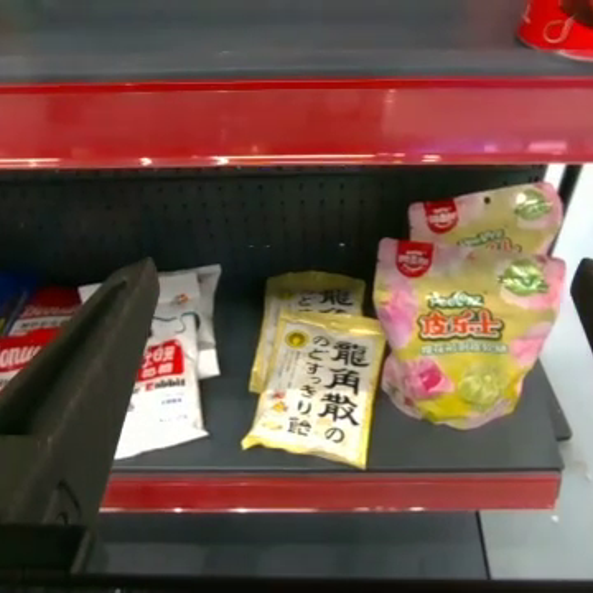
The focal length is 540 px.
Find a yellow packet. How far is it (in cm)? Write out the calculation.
Pixel: (317, 397)
Edge pixels: (270, 377), (374, 395)
Apparent span = √((374 − 270)² + (395 − 377)²) = 106 px
True span ≈ 11.8 cm
Depth = focal length × true span / apparent span = 540 × 11.8 / 106 = 60.1 cm
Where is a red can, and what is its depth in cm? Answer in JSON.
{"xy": [592, 30], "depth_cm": 25.5}
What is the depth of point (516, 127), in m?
0.264
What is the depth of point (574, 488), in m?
1.060
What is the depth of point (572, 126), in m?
0.263
